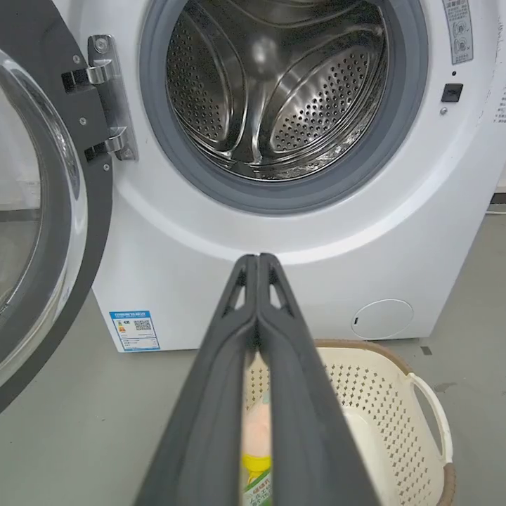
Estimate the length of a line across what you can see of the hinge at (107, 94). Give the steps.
Actual size ≈ 13.8 cm
Opposite edges: (96, 35), (121, 159)
Size in the image = √((121 − 96)² + (159 − 35)²) = 126 px
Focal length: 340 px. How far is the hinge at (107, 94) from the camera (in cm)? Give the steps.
Distance from the camera = focal length × actual size / size in the image = 340 × 13.8 / 126 = 37.2 cm
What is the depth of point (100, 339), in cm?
70.3
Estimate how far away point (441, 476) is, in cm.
36.8
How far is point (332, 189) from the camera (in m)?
0.480
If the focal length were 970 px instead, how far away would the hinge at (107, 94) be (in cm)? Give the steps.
Distance from the camera = focal length × actual size / size in the image = 970 × 13.8 / 126 = 106.2 cm
